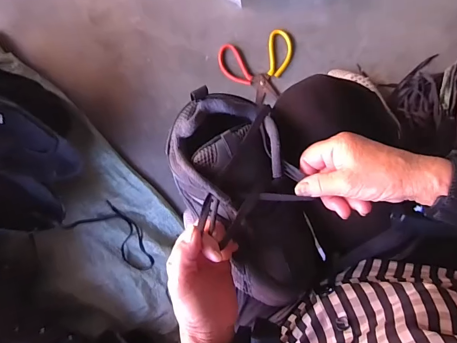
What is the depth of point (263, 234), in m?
0.338
